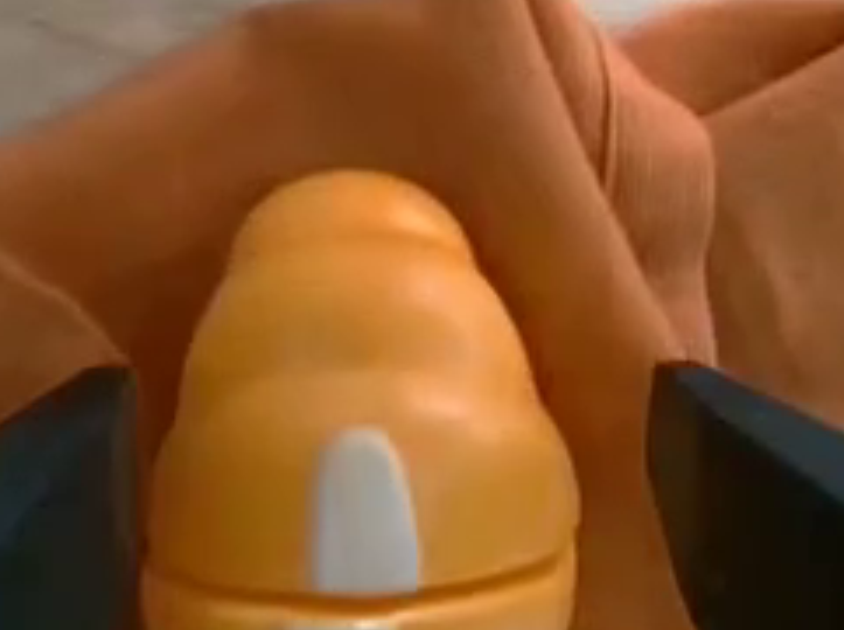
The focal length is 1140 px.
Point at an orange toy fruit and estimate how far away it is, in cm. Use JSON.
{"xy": [355, 526], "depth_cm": 9.5}
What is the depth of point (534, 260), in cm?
12.1
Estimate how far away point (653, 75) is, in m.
0.140
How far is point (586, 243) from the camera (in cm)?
12.1
